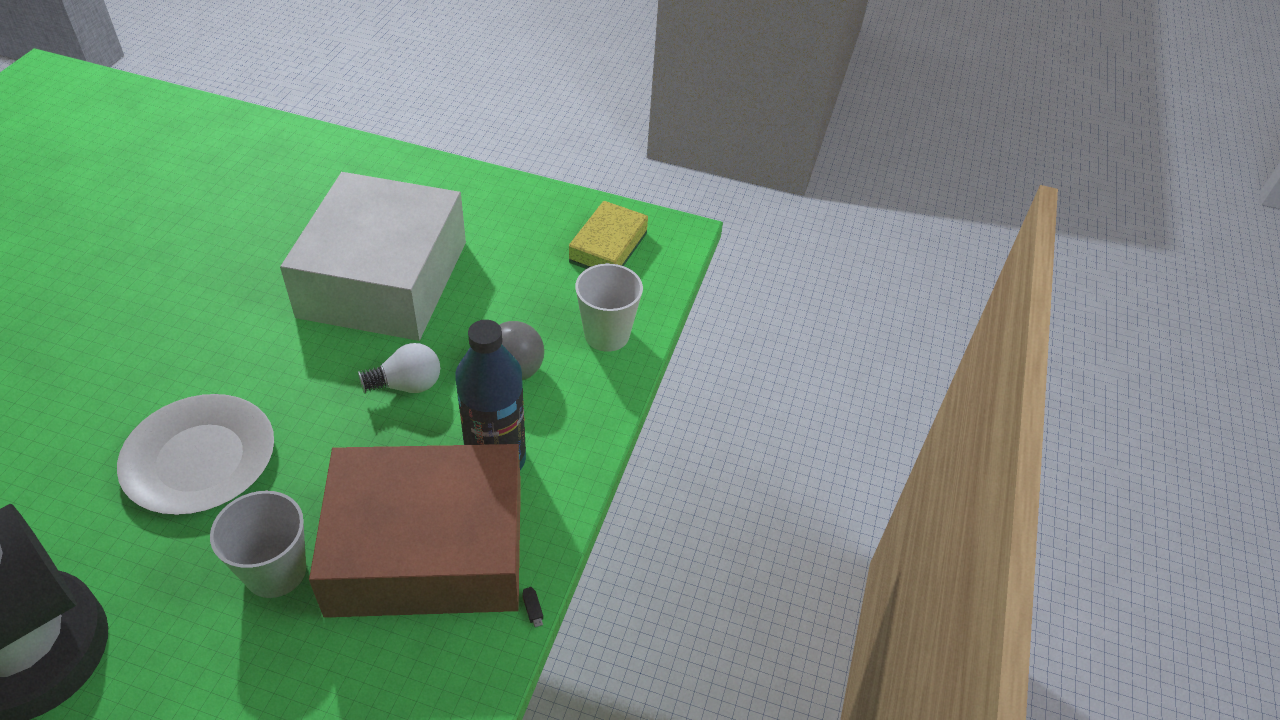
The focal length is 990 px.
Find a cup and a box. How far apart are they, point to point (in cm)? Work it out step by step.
Cup: pixel (260, 540), depth ≈ 92.7 cm
Box: pixel (419, 531), depth ≈ 88.3 cm
Gap across the image ≈ 16.0 cm
Depth gap = 92.7 - 88.3 = 4.4 cm
Total distance = √(gap across the image² + depth gap²) = √(16.0² + 4.4²) = 16.6 cm
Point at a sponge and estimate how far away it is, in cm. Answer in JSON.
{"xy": [608, 236], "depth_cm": 122.0}
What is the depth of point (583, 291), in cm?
111.5
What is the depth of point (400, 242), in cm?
111.6
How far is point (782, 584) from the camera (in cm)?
172.3
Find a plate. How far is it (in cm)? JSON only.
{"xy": [195, 454], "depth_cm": 100.4}
